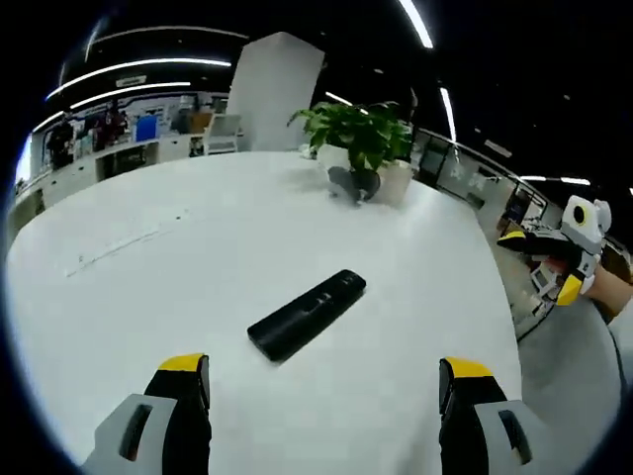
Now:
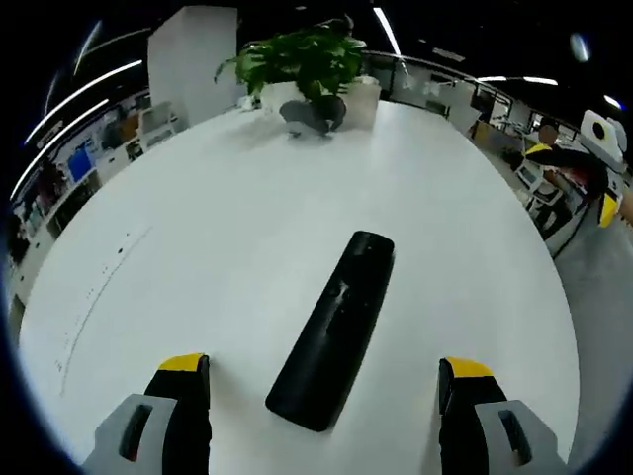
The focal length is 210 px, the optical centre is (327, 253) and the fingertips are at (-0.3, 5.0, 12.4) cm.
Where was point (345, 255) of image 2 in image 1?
[333, 278]
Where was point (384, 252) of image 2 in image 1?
[357, 286]
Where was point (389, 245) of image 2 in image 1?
[362, 284]
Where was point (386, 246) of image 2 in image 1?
[360, 283]
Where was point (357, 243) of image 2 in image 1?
[344, 275]
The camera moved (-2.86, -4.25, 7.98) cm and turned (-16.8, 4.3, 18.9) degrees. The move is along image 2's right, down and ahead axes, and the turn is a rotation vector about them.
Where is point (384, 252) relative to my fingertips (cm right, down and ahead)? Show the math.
Match in image 1: (357, 286)
Lens distortion: small
Without the rotation = (357, 286) rotated by (16.8, -4.3, -18.9) degrees = (340, 216)
Parallax in x = 340 - 384 = -44 px
Pixels from centre = 340 - 327 = 13 px
Depth = (focal length * move right - pixels from centre * move ahead) / parallax = (210 * (-2.86) - 13 * 7.98) / (-44) = (-600.6 - 103.74) / (-44) = -704.34 / (-44) = 16.0 cm
Right of the camera = (x - centre x) * depth / focal length = (384 - 327) * 16.0 / 210 = 4.3 cm
Down from the camera = (y - centre y) * depth / focal length = (252 - 253) * 16.0 / 210 = -0.1 cm
From the fingertips = (right, down, depth) - fingertips = (4.3, -0.1, 16.0) - (-0.3, 5.0, 12.4) = (4.6, -5.1, 3.6) cm
Between the fingers? no
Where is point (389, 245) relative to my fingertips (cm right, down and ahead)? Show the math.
Match in image 1: (362, 284)
Lens distortion: small
Without the rotation = (362, 284) rotated by (16.8, -4.3, -18.9) degrees = (344, 213)
Parallax in x = 344 - 389 = -45 px
Pixels from centre = 344 - 327 = 17 px
Depth = (focal length * move right - pixels from centre * move ahead) / parallax = (210 * (-2.86) - 17 * 7.98) / (-45) = (-600.6 - 135.66) / (-45) = -736.26 / (-45) = 16.4 cm
Right of the camera ≈ 5.0 cm
Down from the camera ≈ -0.6 cm
From the fingertips = (right, down, depth) - fingertips = (5.0, -0.6, 16.4) - (-0.3, 5.0, 12.4) = (5.3, -5.6, 4.0) cm
Between the fingers? no
